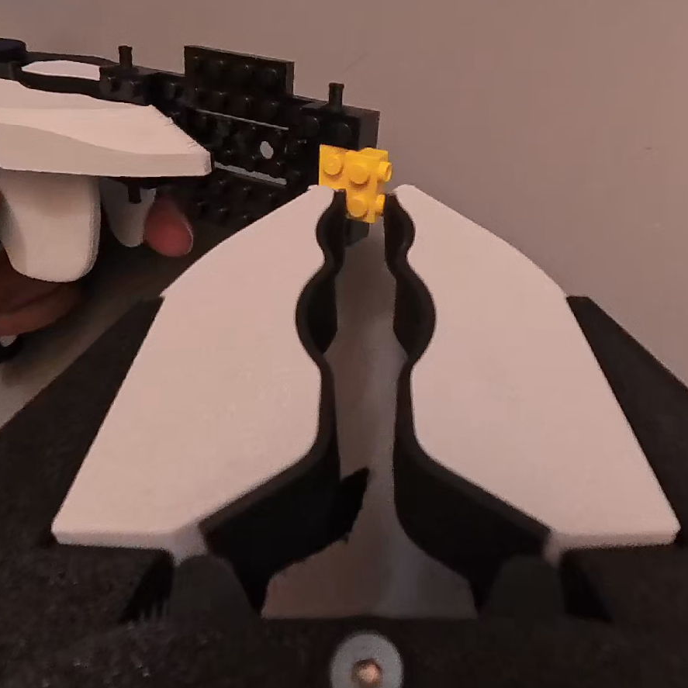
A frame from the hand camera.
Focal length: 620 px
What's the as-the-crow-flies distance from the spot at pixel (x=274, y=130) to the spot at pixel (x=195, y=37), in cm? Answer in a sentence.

It's about 12.8 centimetres.

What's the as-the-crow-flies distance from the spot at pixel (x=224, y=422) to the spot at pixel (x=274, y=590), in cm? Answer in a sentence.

It's about 13.9 centimetres.

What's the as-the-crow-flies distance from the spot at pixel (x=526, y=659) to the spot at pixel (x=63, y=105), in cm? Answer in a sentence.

It's about 16.2 centimetres.

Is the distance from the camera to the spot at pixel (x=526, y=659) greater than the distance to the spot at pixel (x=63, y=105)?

no

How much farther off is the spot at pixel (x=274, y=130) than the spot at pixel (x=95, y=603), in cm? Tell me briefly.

Roughly 8.7 centimetres farther from the camera.

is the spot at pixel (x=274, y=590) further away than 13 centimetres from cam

yes

